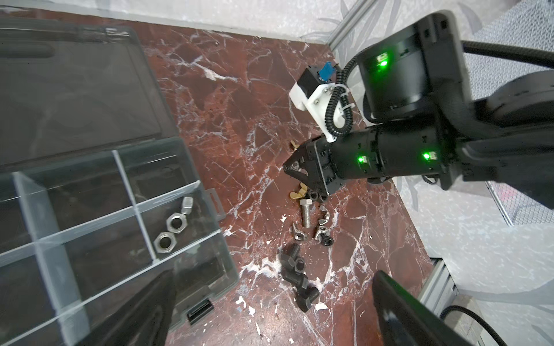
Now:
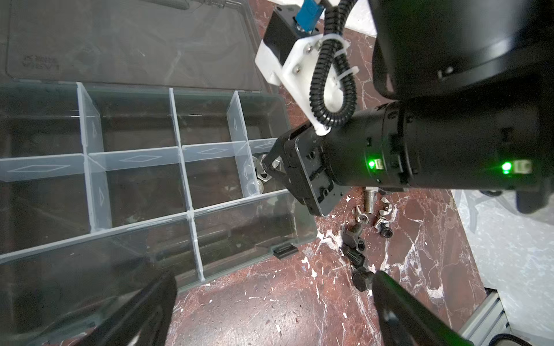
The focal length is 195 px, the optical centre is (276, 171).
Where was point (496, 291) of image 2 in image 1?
[441, 259]
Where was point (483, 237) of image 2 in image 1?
[424, 213]
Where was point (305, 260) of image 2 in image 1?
[239, 300]
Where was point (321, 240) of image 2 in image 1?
[257, 272]
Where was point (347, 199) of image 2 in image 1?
[283, 219]
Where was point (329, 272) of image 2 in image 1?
[269, 302]
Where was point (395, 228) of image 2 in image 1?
[337, 232]
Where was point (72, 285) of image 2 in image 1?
out of view
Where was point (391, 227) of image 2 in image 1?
[333, 233]
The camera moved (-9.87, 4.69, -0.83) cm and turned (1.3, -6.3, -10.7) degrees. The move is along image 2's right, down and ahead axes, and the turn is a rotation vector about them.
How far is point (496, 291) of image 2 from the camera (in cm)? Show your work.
Match in image 1: (441, 259)
Lens distortion: small, but non-square pixels can throw off triangulation
Depth by eye ≈ 53.3 cm
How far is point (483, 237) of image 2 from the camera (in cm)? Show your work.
Match in image 1: (424, 213)
Lens distortion: small
Corrected for the turn = (424, 213) rotated by (-1.3, 6.3, 10.7) degrees = (450, 254)
Parallax in x = 450 - 483 = -33 px
Pixels from centre = 450 - 276 = 174 px
Depth = (focal length × move right - pixels from centre × move ahead) / parallax = (195 × (-9.87) - 174 × (-0.83)) / (-33) = (-1924.65 - (-144.42)) / (-33) = -1780.23 / (-33) = 53.9 cm
